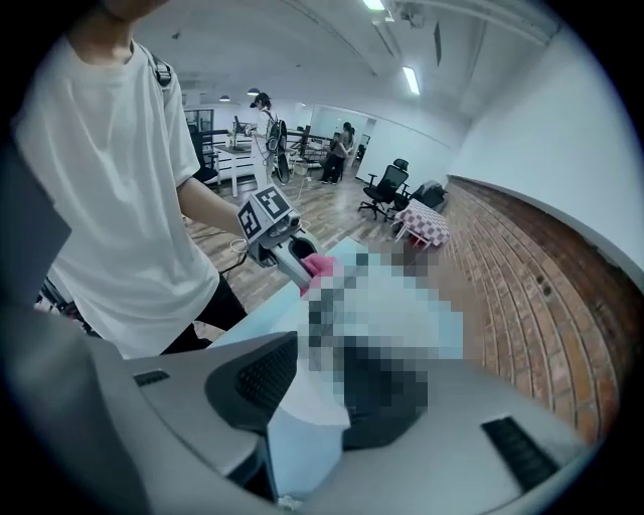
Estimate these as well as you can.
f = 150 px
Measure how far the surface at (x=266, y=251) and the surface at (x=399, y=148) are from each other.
4.69 meters
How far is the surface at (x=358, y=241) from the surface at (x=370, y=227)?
0.56 meters
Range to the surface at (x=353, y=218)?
2.59 meters
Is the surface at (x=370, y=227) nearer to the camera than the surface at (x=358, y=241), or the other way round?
the surface at (x=358, y=241)
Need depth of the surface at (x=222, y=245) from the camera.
1.53 meters
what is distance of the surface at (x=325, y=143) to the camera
3.61 meters
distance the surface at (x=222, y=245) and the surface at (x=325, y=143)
3.86 meters
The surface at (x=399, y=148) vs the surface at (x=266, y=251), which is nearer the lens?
the surface at (x=266, y=251)
